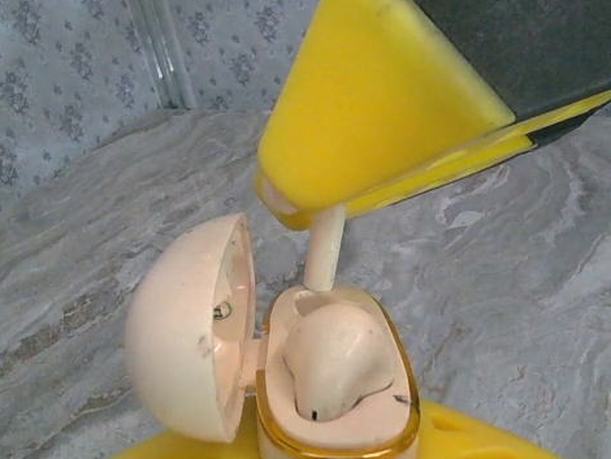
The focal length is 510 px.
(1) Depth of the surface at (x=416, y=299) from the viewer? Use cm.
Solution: 37.4 cm
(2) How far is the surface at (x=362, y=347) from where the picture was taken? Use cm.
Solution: 6.5 cm
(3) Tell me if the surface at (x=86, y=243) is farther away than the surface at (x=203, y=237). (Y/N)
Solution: Y
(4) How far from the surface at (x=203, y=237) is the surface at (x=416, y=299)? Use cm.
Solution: 31.9 cm
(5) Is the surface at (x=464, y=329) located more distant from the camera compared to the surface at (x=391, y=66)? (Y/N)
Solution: Y
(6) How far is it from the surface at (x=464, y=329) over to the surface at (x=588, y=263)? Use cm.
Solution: 12.1 cm
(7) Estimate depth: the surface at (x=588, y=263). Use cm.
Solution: 38.1 cm
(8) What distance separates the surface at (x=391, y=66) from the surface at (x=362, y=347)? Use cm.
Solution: 3.5 cm
